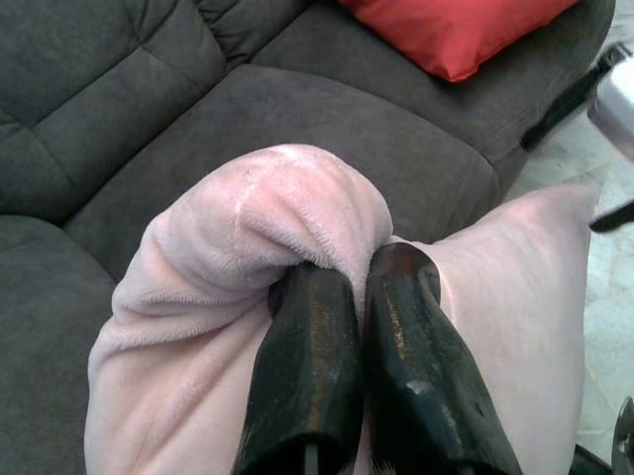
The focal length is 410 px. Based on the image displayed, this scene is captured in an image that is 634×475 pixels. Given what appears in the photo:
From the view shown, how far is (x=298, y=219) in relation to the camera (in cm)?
8.1

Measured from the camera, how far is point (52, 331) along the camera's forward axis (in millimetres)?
385

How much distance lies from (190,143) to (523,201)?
0.52 metres

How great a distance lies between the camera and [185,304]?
103 millimetres

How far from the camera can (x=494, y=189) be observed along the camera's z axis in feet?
2.07

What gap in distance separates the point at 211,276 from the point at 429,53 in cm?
61.8

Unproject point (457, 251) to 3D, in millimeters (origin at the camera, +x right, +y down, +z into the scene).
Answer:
(60, 8, 175)

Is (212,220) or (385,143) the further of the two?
(385,143)

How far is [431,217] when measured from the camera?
1.754 ft

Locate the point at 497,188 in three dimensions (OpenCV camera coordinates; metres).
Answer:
(0.285, -0.072, 0.640)

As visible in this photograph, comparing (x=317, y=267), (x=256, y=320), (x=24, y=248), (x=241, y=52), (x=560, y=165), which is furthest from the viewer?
(x=560, y=165)

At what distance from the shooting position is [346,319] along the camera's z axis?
68 mm

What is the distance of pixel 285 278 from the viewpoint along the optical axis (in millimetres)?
85

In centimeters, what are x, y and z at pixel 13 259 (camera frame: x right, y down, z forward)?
(-36.5, 3.2, 47.5)

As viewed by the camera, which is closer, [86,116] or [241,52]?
[86,116]

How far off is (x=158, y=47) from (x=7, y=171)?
0.995ft

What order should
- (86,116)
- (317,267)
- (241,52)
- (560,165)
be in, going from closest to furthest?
(317,267), (86,116), (241,52), (560,165)

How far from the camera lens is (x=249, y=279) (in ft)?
0.30

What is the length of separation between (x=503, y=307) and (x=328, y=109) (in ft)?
1.68

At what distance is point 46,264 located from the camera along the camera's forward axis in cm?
48.1

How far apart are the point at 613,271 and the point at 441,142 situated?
0.58 metres

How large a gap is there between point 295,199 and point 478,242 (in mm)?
150
